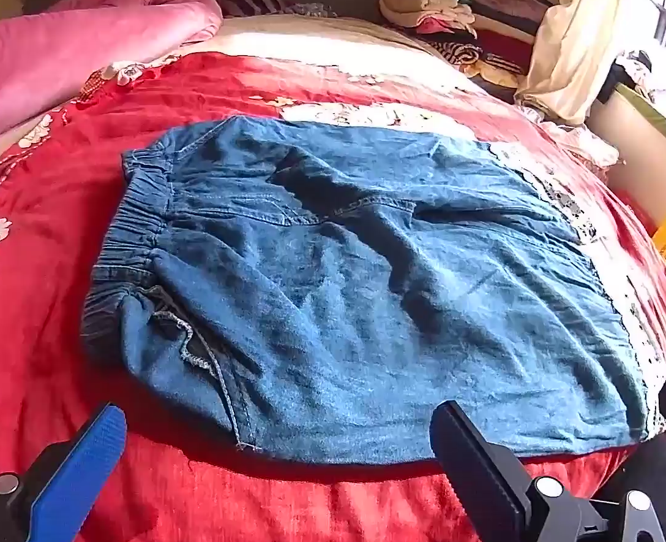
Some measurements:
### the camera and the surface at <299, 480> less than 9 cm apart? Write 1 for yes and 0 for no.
0

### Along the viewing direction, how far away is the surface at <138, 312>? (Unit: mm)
Depth: 172 mm.

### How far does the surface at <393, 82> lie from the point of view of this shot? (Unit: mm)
It's about 652 mm away.

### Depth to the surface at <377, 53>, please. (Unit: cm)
That's 93.1 cm.

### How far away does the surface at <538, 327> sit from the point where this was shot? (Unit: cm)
Estimated at 24.5 cm.

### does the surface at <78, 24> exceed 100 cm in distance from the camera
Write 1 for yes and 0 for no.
0

